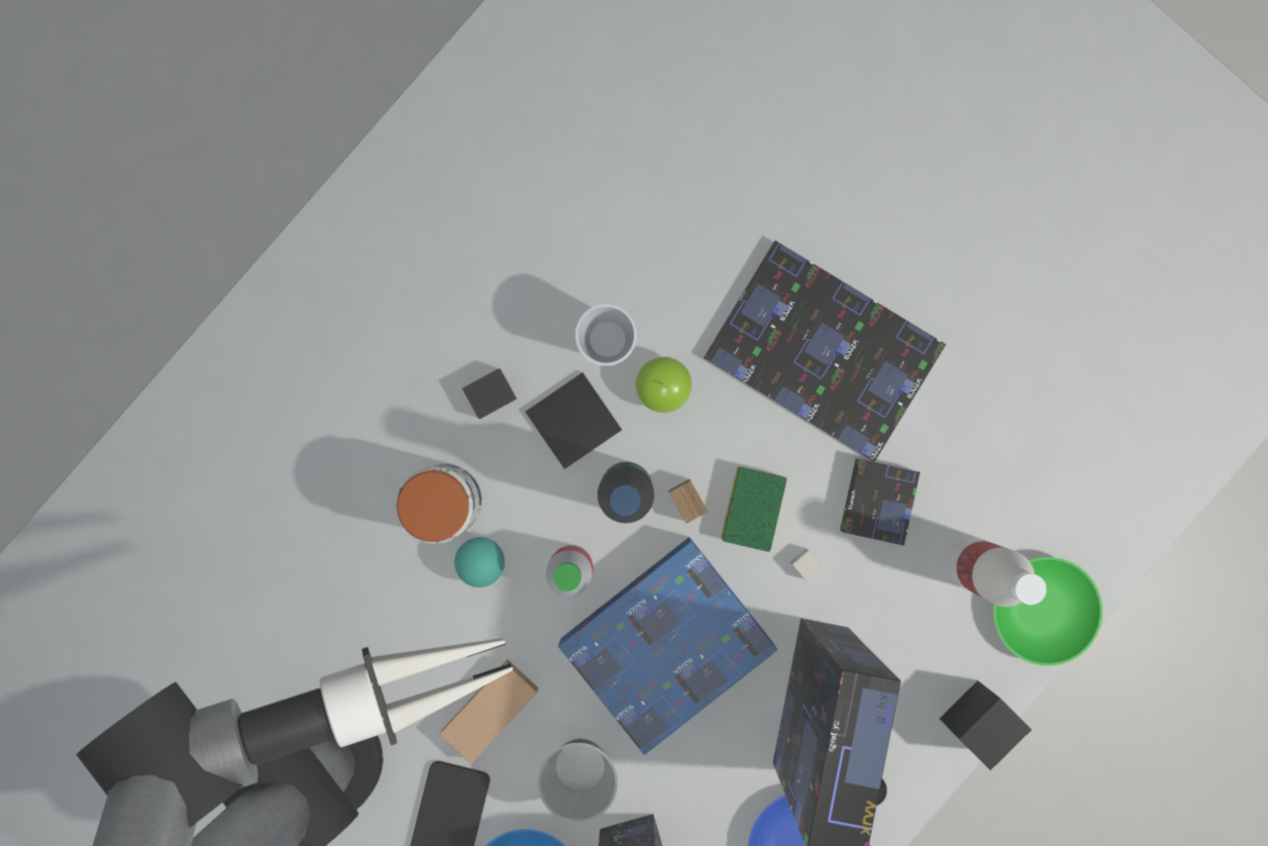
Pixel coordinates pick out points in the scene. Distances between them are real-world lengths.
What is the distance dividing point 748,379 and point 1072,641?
0.474m

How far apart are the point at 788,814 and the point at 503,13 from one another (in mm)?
972

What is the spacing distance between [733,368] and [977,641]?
42.1cm

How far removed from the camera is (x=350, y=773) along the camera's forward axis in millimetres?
1569

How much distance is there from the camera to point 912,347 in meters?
1.605

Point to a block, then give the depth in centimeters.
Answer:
(687, 500), 158.4 centimeters

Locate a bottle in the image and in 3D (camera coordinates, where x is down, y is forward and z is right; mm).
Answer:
[570, 571], at (159, 1516, -68)

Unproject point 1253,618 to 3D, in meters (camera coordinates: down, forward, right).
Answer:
(0.310, 2.245, 0.983)

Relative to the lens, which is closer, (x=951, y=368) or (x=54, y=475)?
(x=951, y=368)

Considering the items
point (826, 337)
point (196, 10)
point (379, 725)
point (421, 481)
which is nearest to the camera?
point (379, 725)

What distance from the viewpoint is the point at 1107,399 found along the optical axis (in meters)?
1.621

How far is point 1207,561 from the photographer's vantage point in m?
2.244

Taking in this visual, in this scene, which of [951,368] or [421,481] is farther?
[951,368]

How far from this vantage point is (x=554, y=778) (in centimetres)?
160.5

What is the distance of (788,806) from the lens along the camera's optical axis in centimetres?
161.5

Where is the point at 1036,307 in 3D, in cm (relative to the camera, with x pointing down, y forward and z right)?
(-13.2, 162.0, 46.1)

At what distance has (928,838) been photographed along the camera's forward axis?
7.374 feet

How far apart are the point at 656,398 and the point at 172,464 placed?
560mm

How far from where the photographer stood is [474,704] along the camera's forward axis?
159.5 cm
